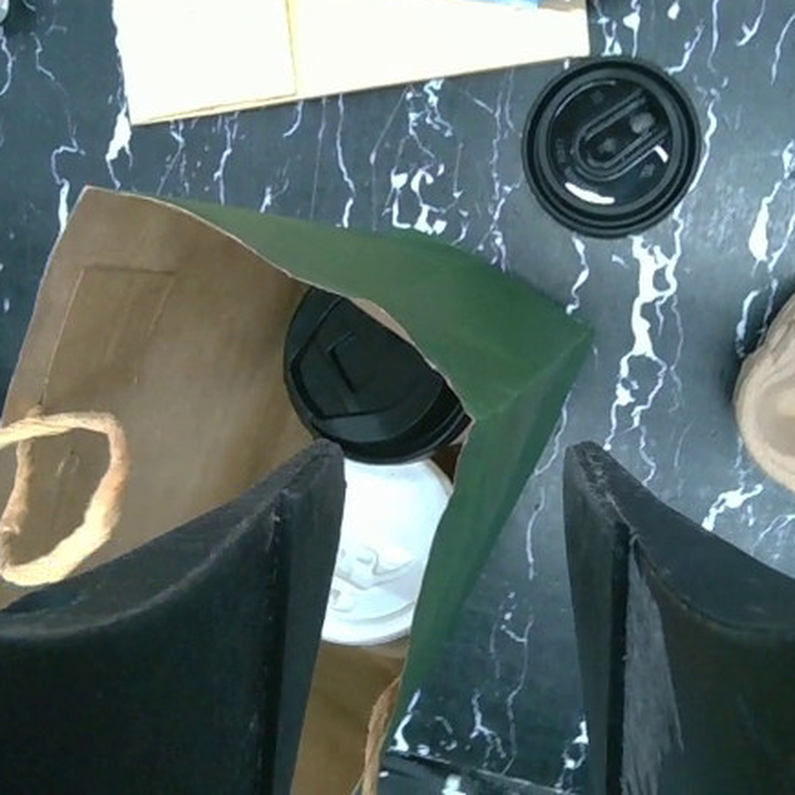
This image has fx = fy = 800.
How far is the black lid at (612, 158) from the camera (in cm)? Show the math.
Physical span ≈ 8.6 cm
Endpoints: (612, 59), (612, 236)
Apparent span = 236 − 59 = 177 px
Distance from the camera = focal length × physical span ÷ apparent span = 800 × 8.6 ÷ 177 = 38.9 cm
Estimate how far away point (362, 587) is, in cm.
32.9
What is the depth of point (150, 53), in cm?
45.2
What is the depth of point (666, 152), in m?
0.384
